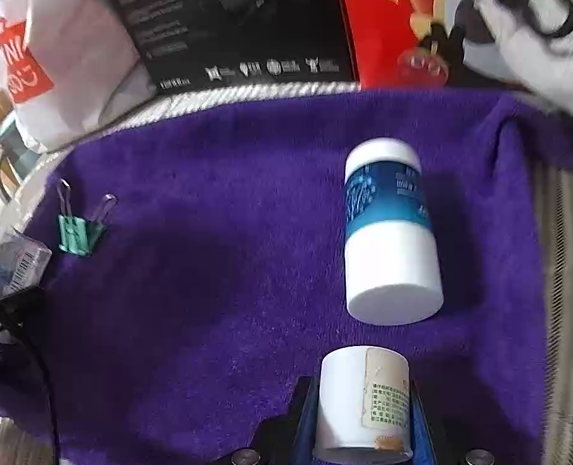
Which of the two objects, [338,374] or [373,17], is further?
[373,17]

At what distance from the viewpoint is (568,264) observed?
5.29 inches

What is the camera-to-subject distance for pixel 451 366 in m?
0.122

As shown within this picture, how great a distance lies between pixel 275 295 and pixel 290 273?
0.013 m

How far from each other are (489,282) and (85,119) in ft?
1.320

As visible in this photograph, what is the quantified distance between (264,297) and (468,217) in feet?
0.339

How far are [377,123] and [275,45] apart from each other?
130 millimetres

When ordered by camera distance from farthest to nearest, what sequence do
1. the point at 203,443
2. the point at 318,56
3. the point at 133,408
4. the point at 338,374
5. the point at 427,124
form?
the point at 318,56 > the point at 427,124 > the point at 133,408 > the point at 203,443 > the point at 338,374

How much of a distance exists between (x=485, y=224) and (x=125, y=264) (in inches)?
8.08

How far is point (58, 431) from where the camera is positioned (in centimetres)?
16.1

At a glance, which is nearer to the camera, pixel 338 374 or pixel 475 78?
pixel 338 374

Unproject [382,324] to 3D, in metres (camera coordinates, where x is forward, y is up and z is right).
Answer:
(0.138, -0.036, 0.037)

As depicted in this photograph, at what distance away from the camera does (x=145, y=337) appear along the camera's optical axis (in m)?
0.180

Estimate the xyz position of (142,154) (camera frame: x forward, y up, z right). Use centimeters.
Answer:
(25.9, 6.1, -10.9)

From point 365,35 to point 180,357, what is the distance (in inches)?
8.71

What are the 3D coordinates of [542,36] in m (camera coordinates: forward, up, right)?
(0.098, 0.078, 0.086)

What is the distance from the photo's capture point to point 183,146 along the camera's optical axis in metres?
0.246

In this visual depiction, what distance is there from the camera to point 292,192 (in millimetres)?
204

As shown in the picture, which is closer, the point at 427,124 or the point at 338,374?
the point at 338,374

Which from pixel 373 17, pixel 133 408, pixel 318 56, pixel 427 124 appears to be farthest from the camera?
pixel 318 56

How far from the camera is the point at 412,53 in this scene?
0.671ft

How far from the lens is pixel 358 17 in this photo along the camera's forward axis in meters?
0.212

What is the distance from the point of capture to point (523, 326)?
0.098 m
